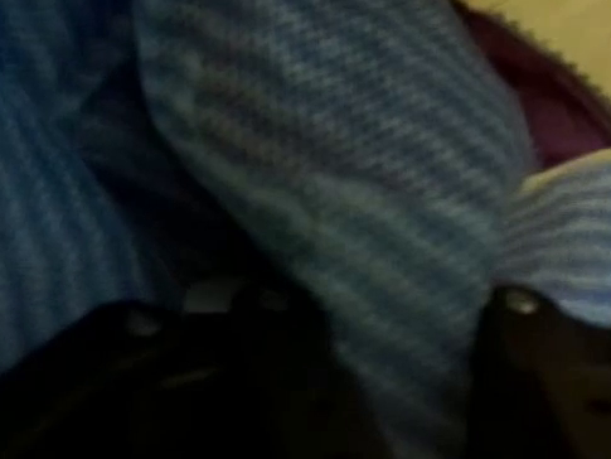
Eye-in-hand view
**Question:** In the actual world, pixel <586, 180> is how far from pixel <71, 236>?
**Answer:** roughly 9 cm

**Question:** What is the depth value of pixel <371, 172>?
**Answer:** roughly 13 cm

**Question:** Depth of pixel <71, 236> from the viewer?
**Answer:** roughly 14 cm

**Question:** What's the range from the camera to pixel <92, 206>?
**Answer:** roughly 14 cm

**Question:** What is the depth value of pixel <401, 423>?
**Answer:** roughly 13 cm

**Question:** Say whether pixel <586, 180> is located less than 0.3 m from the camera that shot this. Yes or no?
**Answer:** yes

